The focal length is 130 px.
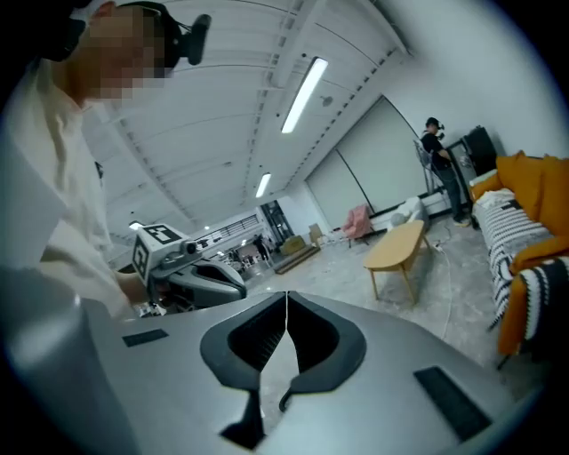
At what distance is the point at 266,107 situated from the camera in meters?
1.578

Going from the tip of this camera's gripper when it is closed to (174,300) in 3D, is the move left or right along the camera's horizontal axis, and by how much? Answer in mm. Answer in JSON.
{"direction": "left", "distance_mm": 159}

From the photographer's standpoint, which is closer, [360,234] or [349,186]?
[360,234]

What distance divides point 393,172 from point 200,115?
3559 mm

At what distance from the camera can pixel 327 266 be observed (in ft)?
9.626

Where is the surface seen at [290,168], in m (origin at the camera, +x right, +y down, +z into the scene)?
(0.161, -1.885, 4.055)

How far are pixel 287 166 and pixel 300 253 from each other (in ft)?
10.298

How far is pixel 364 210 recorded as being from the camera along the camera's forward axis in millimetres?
2993

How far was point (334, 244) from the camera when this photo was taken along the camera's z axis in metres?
4.331

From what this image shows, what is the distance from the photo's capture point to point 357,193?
3258 mm

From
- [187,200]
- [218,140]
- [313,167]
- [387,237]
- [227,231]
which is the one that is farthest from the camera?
[227,231]

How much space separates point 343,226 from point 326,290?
1.976 metres

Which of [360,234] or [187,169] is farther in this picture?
[360,234]

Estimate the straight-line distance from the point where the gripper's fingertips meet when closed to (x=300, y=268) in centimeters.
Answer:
394.2

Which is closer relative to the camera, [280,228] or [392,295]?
[392,295]

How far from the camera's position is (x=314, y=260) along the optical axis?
3940 mm

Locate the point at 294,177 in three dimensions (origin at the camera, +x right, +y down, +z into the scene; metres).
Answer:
(0.353, -1.875, 4.803)

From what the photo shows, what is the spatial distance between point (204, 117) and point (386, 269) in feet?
8.790

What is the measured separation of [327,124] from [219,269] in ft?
12.163

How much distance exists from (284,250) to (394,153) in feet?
16.745

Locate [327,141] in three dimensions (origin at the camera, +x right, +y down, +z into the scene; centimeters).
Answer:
(112.2, -227.9, 311.8)

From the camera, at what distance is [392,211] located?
258.8cm

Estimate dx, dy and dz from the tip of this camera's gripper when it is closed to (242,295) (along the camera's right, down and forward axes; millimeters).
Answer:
(-50, 38, 58)

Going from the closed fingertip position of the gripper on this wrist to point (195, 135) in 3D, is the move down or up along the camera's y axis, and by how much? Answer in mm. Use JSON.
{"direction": "up", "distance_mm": 1386}

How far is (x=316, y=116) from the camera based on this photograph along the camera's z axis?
229.2 centimetres

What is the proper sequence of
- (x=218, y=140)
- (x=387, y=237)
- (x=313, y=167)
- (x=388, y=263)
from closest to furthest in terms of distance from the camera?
(x=388, y=263) < (x=387, y=237) < (x=218, y=140) < (x=313, y=167)

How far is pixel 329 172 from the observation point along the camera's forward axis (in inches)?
147.33
